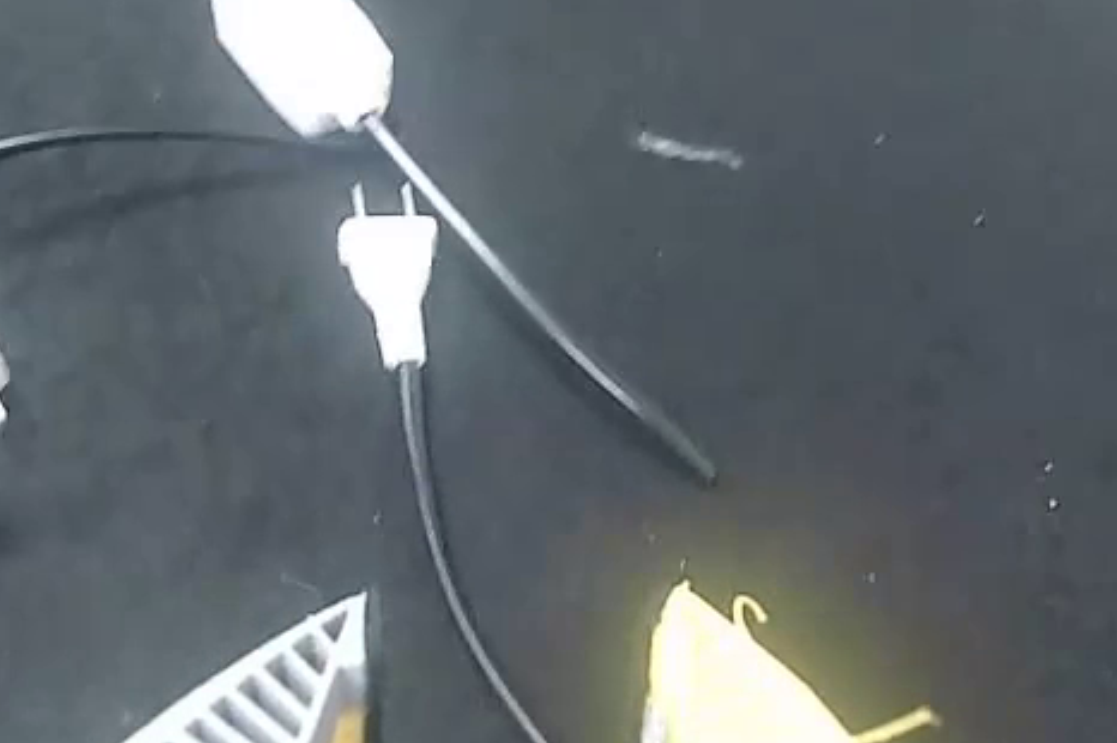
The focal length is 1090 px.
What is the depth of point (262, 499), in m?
0.236
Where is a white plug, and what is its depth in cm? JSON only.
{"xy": [293, 27], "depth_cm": 28.3}
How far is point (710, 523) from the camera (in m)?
0.247
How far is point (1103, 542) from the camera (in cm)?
25.6
